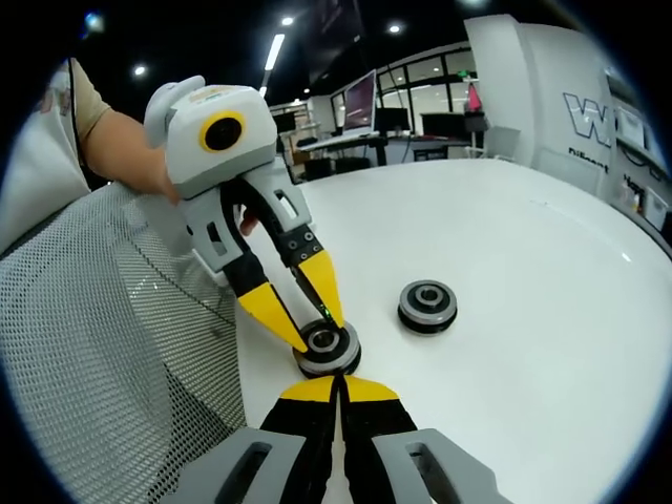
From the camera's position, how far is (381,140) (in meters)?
0.669

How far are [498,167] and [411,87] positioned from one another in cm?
317.3

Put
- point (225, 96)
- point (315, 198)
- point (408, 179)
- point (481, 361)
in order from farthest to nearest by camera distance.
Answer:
point (408, 179)
point (315, 198)
point (481, 361)
point (225, 96)

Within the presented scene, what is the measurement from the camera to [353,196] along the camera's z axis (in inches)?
16.28

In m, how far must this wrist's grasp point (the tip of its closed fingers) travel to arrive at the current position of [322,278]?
0.056

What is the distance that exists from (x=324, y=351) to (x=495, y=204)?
38.5 cm

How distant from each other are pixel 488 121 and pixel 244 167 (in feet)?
7.610

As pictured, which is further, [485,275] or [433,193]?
[433,193]

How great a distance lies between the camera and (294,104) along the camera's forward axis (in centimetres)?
353.9

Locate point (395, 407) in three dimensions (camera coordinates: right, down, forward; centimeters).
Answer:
(2.1, 5.4, 7.0)

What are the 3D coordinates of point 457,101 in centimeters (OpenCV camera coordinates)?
(156.6, -217.4, 201.9)

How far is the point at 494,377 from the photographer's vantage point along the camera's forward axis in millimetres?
102

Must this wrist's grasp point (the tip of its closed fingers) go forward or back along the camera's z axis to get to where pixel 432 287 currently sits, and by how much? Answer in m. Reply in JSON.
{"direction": "forward", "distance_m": 0.026}

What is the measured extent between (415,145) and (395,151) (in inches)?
7.33

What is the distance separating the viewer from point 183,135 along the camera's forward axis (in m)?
0.072

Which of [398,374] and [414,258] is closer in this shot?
[398,374]

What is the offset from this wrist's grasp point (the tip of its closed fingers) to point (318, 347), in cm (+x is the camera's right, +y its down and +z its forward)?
(-1.6, -1.2, 0.3)

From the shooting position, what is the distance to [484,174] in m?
0.499

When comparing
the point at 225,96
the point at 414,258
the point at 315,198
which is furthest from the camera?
the point at 315,198

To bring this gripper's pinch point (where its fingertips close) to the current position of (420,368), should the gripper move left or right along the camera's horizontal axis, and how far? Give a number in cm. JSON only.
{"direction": "right", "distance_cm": 4.8}

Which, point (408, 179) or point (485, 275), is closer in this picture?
point (485, 275)

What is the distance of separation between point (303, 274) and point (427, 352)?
9.6cm

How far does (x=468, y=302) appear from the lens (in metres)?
0.159

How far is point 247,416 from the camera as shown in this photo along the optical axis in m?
0.108

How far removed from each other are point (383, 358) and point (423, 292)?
5.5 cm

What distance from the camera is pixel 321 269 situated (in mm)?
134

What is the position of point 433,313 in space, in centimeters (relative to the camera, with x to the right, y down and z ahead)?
(6.2, 3.2, 13.5)
